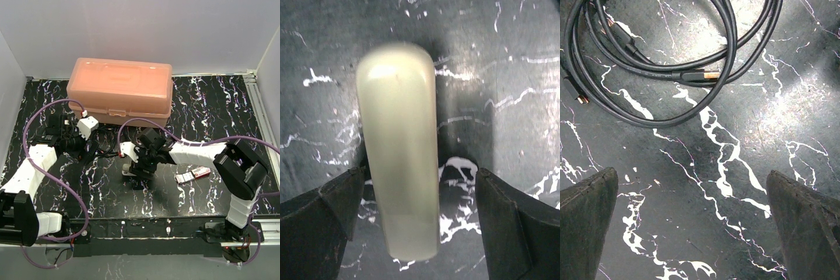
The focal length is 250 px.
Question: Say whether the pale cream stapler located at (398, 146) is less than 2.8 centimeters from the pincer tips.
Answer: No.

